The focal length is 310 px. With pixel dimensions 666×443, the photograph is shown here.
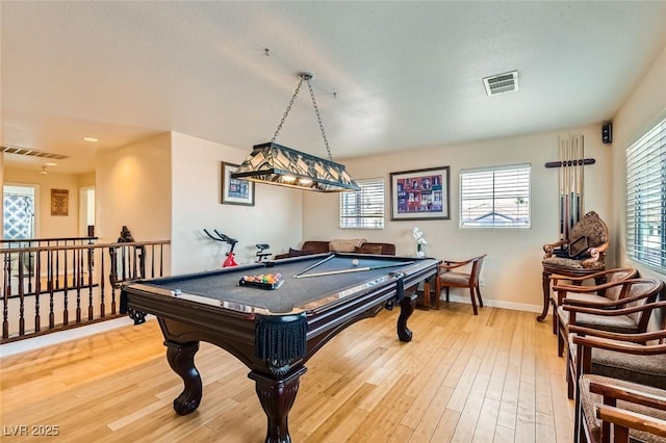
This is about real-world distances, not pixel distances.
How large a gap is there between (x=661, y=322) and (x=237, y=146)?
17.5 feet

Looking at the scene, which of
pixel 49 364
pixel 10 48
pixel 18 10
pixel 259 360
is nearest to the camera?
pixel 259 360

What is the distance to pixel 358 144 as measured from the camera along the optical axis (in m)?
5.01

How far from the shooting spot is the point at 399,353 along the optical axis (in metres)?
3.05

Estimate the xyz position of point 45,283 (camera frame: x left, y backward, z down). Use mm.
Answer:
(6048, -6516, 1301)

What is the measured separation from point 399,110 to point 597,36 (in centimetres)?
175

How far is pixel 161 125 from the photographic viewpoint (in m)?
4.06

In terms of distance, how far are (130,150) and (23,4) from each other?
3516mm

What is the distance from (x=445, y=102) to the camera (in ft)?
10.7

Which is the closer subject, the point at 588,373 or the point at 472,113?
the point at 588,373

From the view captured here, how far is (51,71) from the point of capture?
2600mm

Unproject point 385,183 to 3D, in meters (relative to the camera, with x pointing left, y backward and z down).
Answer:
(-0.98, -5.76, -0.71)

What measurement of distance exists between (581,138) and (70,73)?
18.7 feet

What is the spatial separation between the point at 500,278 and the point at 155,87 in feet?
16.4

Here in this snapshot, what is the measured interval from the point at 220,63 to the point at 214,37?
1.17 ft

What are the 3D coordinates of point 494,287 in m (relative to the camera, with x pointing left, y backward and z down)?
(-2.45, -4.70, 1.00)

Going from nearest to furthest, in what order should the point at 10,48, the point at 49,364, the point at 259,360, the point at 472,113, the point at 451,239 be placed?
the point at 259,360, the point at 10,48, the point at 49,364, the point at 472,113, the point at 451,239

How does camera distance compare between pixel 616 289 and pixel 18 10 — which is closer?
pixel 18 10

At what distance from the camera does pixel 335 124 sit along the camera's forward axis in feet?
13.1

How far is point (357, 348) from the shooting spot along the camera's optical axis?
3.15m

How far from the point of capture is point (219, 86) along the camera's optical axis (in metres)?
2.91

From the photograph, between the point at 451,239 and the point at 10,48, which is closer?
the point at 10,48

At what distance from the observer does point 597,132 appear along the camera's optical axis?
4012 mm
